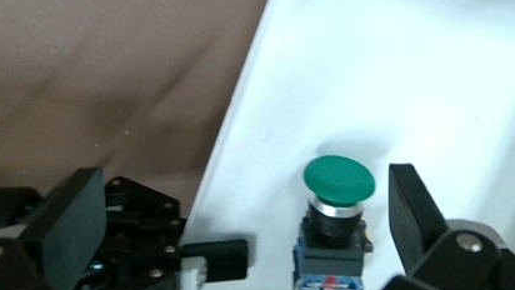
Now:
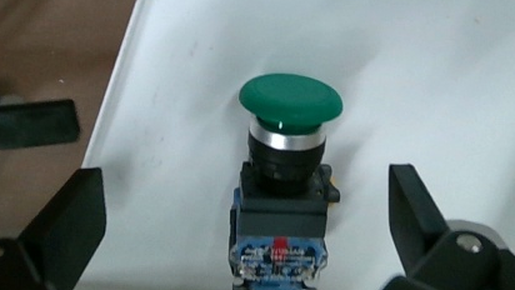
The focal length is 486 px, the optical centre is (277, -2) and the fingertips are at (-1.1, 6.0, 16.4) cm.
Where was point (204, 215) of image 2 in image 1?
[273, 253]
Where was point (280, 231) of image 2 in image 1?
[331, 272]
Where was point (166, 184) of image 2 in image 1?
[246, 230]
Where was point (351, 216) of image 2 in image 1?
[379, 258]
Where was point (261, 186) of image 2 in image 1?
[317, 238]
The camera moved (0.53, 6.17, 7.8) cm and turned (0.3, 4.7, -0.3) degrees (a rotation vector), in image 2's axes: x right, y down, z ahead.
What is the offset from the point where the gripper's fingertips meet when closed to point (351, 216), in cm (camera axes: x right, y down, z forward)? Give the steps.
Same point in image 1: (379, 258)
Lens distortion: small
Without the rotation = (379, 258) rotated by (-0.3, -4.7, 0.3) degrees = (337, 258)
Disparity in y = 258 - 216 = 42 px
Pixels from centre = 258 - (-2) = 260 px
Depth = (focal length · move down - pixels from centre · move ahead) / disparity = (486 · 6.17 - 260 · 7.8) / 42 = (2998.62 - 2028) / 42 = 970.62 / 42 = 23.1 cm
Right of the camera = (x - centre x) · depth / focal length = (351 - 277) · 23.1 / 486 = 3.5 cm
Down from the camera = (y - centre y) · depth / focal length = (216 - (-2)) · 23.1 / 486 = 10.4 cm
From the fingertips = (right, down, depth) - fingertips = (3.5, 10.4, 23.1) - (-1.1, 6.0, 16.4) = (4.6, 4.4, 6.7) cm
Between the fingers? no
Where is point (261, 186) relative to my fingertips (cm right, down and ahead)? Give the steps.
Same point in image 1: (317, 238)
Lens distortion: too large to triangulate
Depth by eye ≈ 18.1 cm
Right of the camera = (x - centre x) · depth / focal length = (261 - 277) · 18.1 / 486 = -0.6 cm
Down from the camera = (y - centre y) · depth / focal length = (186 - (-2)) · 18.1 / 486 = 7.0 cm
From the fingertips = (right, down, depth) - fingertips = (-0.6, 7.0, 18.1) - (-1.1, 6.0, 16.4) = (0.5, 1.0, 1.7) cm
Between the fingers? no
